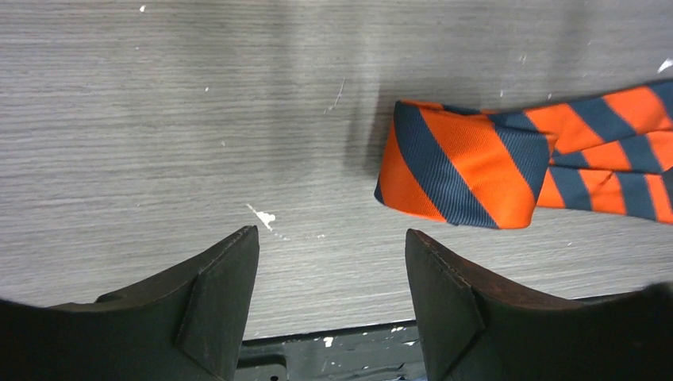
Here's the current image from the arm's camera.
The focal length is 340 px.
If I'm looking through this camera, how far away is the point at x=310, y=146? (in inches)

Depth: 8.0 in.

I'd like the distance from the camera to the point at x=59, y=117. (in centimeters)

Estimated at 17.6 cm.

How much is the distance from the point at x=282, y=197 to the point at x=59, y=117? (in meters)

Somewhere around 0.123 m.

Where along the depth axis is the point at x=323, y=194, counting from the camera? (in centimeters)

Looks like 21.8 cm.

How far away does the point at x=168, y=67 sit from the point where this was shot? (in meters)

About 0.175 m.

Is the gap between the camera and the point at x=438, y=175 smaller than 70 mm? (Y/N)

N.

